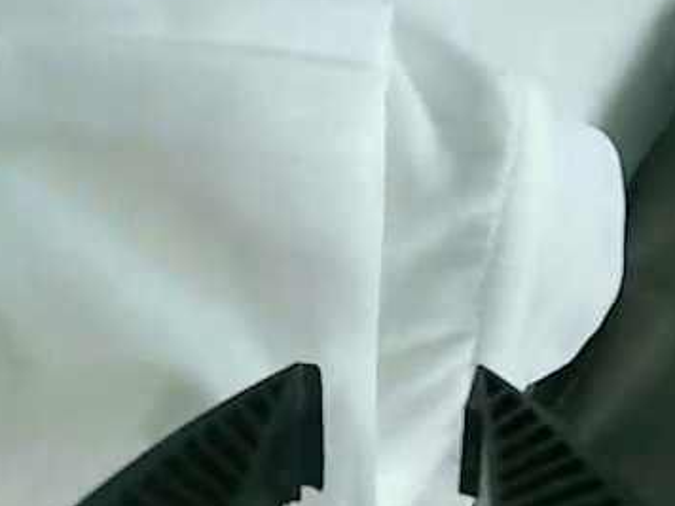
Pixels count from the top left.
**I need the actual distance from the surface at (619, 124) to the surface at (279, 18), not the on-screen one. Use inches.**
3.0 in

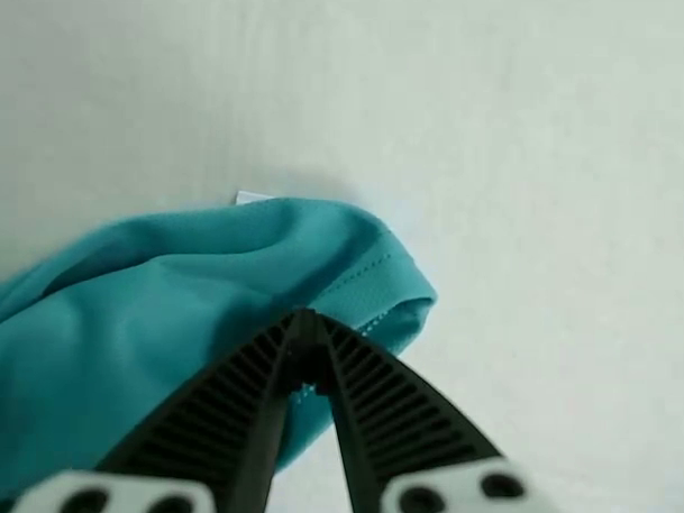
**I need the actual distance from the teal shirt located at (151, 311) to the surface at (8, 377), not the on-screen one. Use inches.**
1.6 in

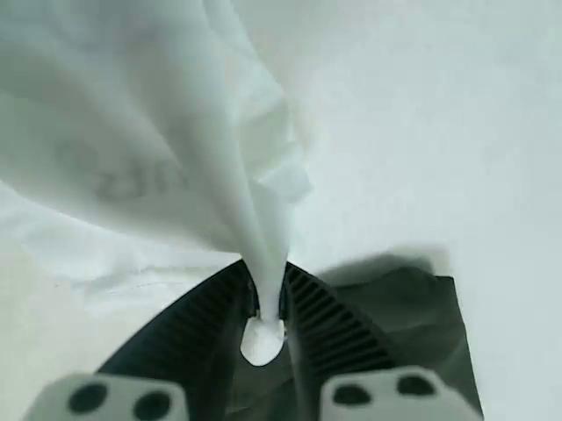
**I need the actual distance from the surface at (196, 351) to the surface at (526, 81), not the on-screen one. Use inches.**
8.2 in

